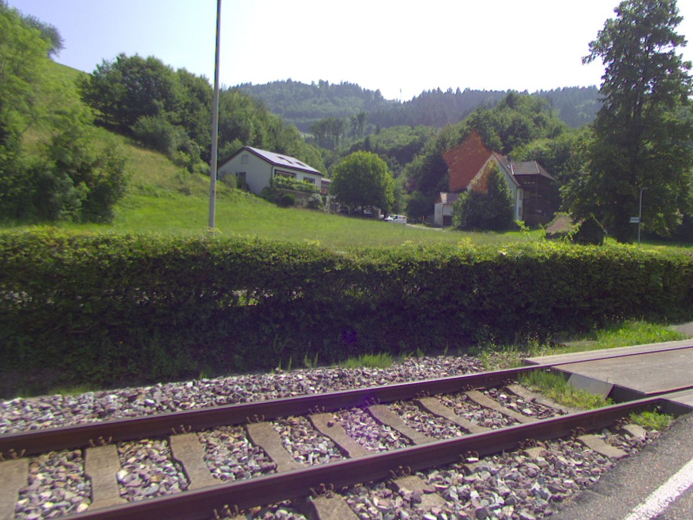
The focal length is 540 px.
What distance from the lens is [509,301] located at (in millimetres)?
9369

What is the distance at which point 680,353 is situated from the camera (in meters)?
7.30

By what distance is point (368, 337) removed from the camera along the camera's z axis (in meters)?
8.09

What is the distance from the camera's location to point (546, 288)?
9.27 meters

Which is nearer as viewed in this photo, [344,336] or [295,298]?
[295,298]

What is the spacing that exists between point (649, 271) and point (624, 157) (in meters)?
48.9

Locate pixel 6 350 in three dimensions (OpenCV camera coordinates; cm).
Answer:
(-379, 97, 624)

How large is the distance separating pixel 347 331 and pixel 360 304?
1.52 feet

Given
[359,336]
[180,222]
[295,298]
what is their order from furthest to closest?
1. [180,222]
2. [359,336]
3. [295,298]

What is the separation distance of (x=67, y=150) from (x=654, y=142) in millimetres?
60171

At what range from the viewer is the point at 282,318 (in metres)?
7.51

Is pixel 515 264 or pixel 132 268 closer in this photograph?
pixel 132 268

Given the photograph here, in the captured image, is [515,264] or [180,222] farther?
[180,222]

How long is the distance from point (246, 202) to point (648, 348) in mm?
71256

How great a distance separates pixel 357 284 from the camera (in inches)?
311

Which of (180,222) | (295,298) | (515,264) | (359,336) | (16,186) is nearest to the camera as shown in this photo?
(295,298)

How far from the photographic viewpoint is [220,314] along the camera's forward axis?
7.63 m

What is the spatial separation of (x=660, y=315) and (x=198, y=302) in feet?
31.8

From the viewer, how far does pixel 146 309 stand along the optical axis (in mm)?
6940

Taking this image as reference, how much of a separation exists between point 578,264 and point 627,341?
67.1 inches

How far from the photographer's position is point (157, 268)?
6763 millimetres

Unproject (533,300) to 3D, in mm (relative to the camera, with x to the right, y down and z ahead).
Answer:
(3263, 681, 9200)

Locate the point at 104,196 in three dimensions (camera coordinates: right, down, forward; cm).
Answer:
(-2066, -528, 4711)
